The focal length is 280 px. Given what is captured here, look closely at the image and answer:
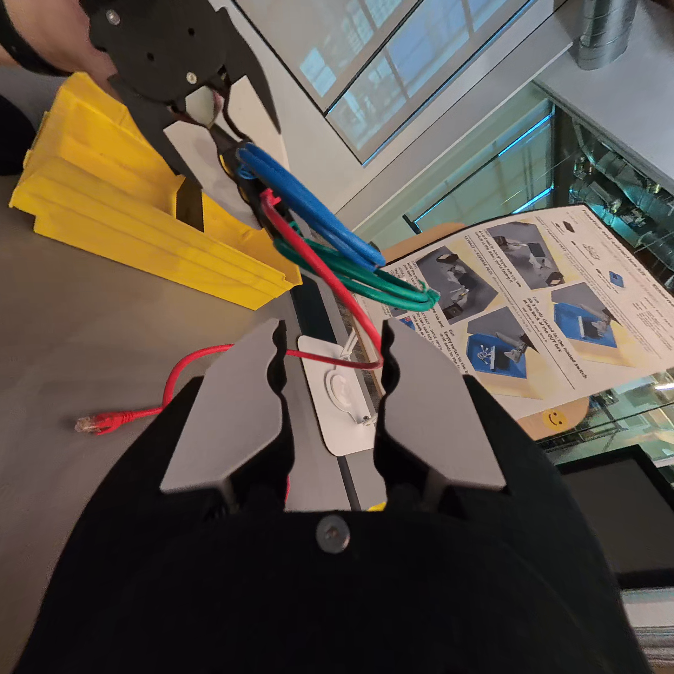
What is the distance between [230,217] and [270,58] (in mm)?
2589

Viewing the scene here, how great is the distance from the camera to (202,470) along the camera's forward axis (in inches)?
2.55

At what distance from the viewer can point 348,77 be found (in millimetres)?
2514

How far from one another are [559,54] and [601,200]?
5.978 ft

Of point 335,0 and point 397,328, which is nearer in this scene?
point 397,328

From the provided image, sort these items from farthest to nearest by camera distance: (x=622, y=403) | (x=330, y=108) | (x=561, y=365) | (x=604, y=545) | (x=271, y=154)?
(x=622, y=403)
(x=330, y=108)
(x=604, y=545)
(x=561, y=365)
(x=271, y=154)

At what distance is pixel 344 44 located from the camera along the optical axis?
2309mm

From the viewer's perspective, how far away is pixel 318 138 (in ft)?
9.252

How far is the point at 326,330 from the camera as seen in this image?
637 mm

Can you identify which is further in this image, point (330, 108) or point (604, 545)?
point (330, 108)

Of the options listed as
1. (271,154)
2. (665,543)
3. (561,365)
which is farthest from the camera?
(665,543)

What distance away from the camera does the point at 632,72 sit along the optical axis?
2.201 m

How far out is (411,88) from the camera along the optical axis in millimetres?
2746

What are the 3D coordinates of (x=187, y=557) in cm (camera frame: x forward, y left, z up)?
(4.7, 2.5, -3.7)

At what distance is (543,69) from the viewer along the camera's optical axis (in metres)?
2.494

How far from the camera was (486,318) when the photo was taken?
0.396m

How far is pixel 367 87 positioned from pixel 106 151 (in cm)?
310.2

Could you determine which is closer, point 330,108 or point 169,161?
point 169,161

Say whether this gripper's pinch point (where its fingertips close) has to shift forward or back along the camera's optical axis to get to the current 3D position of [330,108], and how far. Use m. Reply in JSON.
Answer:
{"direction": "forward", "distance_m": 2.531}

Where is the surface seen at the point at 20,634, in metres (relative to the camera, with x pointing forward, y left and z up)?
(0.166, 0.186, -0.175)

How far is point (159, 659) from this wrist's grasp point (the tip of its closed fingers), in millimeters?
120

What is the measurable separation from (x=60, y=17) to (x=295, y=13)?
2873 millimetres

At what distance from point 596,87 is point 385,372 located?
12.148 feet

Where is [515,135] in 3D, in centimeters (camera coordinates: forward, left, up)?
(359.4, -226.5, 256.3)

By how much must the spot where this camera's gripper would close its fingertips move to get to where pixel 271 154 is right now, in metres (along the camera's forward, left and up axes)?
(0.084, 0.052, 0.141)

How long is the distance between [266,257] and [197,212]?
0.468 ft

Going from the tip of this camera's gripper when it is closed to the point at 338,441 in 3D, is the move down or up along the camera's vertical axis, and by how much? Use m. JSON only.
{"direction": "down", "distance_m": 0.181}
